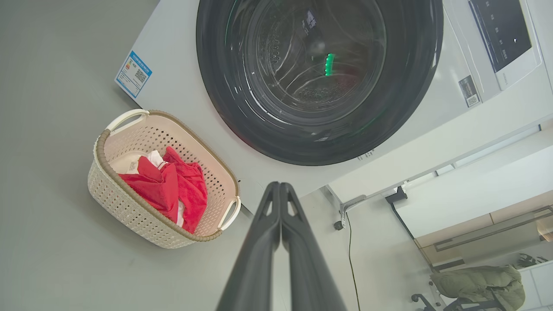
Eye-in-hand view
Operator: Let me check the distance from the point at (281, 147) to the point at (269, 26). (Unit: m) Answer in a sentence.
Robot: Measured point to point, the point at (281, 147) and the point at (269, 26) are 0.248 meters apart.
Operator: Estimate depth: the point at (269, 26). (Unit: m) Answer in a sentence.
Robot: The point at (269, 26) has a depth from the camera of 0.423 meters.
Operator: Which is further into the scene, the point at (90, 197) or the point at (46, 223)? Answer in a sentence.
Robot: Of the pair the point at (90, 197) and the point at (46, 223), the one farther out is the point at (90, 197).
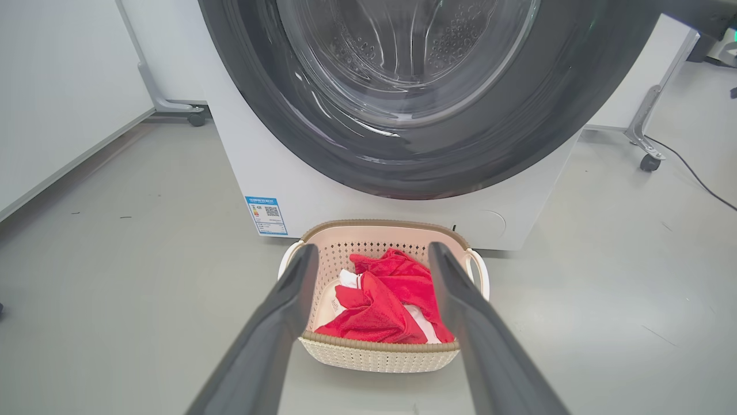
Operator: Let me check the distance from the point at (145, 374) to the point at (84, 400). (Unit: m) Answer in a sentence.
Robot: Measured point to point, the point at (145, 374) and the point at (84, 400) are 0.076 meters apart.
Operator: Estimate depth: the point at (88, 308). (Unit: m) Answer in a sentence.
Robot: The point at (88, 308) has a depth from the camera of 0.450 meters.
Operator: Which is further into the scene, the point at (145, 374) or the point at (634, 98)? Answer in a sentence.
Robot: Of the pair the point at (145, 374) and the point at (634, 98), the one farther out is the point at (634, 98).
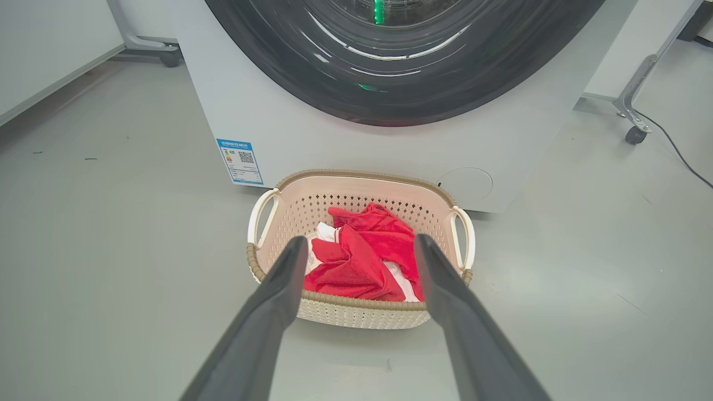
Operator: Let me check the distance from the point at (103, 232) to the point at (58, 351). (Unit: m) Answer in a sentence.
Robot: Measured point to point, the point at (103, 232) and the point at (58, 351) are 0.187 meters apart.
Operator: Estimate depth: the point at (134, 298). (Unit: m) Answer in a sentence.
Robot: The point at (134, 298) has a depth from the camera of 0.389 meters.
